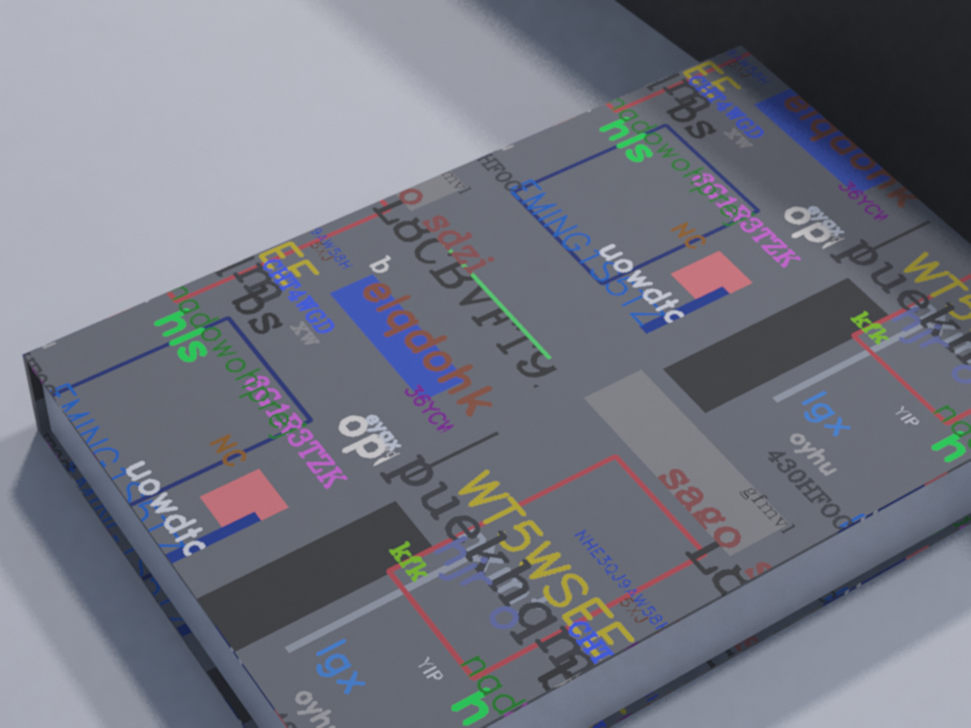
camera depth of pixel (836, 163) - 0.46 m.
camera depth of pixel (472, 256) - 0.44 m.
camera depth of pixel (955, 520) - 0.42 m.
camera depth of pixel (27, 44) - 0.51 m.
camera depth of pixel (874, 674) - 0.40 m.
